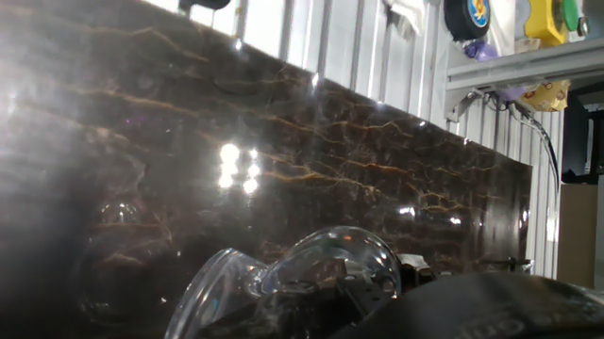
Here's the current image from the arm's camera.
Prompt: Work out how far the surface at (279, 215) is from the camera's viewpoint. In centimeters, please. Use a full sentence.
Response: The distance between the lens and the surface at (279, 215) is 34.8 cm.

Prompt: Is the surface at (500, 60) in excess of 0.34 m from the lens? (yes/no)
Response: yes

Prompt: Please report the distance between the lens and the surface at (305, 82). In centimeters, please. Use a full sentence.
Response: The z-distance from the camera to the surface at (305, 82) is 37.0 cm.

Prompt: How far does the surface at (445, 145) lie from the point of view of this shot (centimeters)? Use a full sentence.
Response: Looking through the camera, the surface at (445, 145) is about 52.6 cm away.

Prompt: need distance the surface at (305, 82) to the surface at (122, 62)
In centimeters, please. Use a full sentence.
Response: The distance of the surface at (305, 82) from the surface at (122, 62) is about 15.3 cm.

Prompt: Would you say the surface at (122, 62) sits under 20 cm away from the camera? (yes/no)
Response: no

